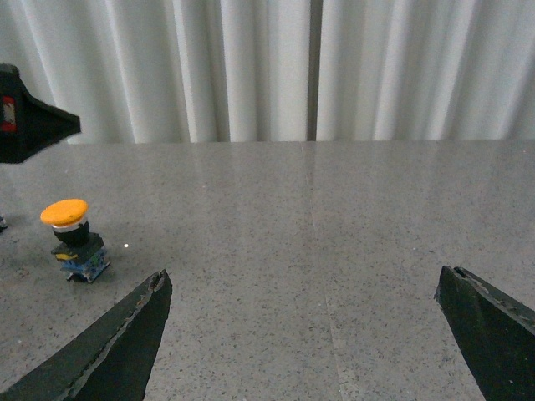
If this photo were flipped left to right, which half would the round yellow cap seen at (65, 212) appear in, right or left?

right

Suppose the planner flips the frame vertically. Which side, right or left, holds the round yellow cap seen at (65, 212)?

left

